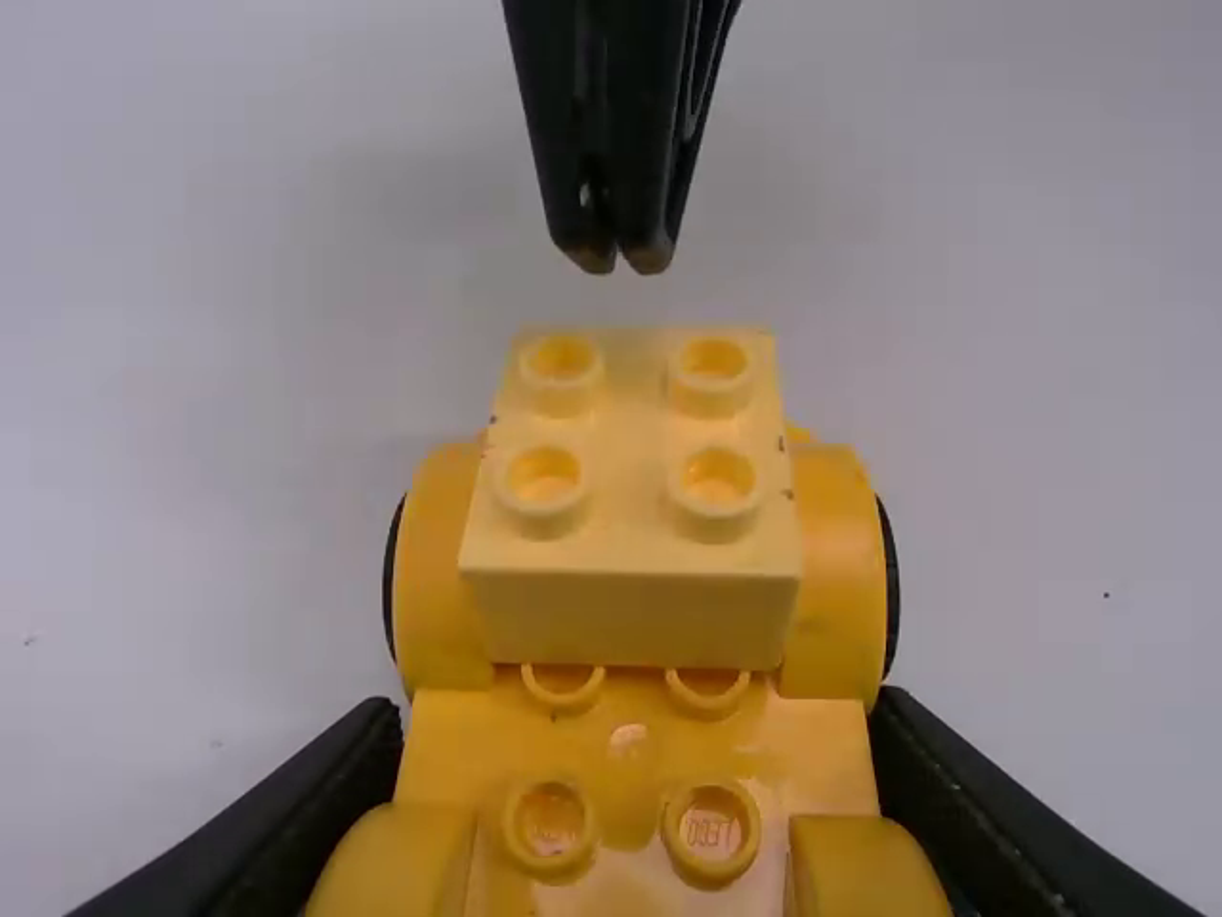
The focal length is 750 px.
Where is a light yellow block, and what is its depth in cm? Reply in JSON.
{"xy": [632, 618], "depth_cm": 7.4}
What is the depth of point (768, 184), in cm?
17.2
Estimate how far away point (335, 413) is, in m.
0.136
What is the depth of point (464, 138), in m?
0.185
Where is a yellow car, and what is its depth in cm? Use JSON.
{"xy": [629, 763], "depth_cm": 7.7}
